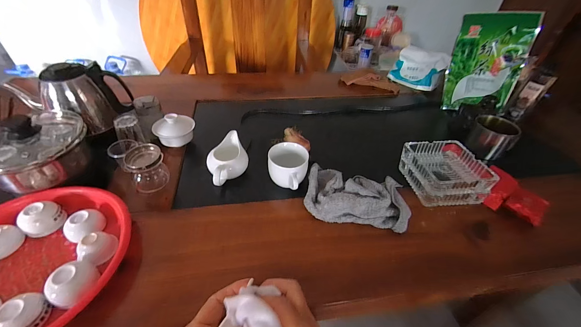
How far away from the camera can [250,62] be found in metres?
1.464

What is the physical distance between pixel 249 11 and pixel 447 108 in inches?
43.22

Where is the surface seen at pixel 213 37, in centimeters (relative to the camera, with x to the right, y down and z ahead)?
(-47.4, -77.5, 156.9)

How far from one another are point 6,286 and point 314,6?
5.557 ft

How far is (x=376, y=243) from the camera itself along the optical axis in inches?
16.37

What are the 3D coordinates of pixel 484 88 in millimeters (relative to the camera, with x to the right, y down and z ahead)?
(542, -210, 711)

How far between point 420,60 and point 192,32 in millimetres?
1194

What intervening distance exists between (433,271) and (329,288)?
0.545 ft

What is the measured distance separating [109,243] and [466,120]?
0.816 m

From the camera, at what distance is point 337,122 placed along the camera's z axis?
2.254ft

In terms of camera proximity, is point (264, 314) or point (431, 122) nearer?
point (264, 314)

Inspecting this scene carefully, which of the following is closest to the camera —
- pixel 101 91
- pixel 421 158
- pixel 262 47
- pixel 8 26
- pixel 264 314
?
pixel 264 314

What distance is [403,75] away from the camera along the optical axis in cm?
88.4

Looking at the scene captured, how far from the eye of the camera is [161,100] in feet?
2.811

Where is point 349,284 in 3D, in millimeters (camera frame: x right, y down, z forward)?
(86, 177, 372)

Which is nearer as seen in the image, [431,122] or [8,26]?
[431,122]

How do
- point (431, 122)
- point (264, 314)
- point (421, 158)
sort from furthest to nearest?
point (431, 122)
point (421, 158)
point (264, 314)

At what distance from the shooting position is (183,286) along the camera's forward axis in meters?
0.355

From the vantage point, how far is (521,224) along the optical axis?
43.6cm

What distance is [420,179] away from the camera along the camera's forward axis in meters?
0.465

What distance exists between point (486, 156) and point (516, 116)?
180mm

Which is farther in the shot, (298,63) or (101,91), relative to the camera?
(298,63)

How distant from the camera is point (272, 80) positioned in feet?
5.643
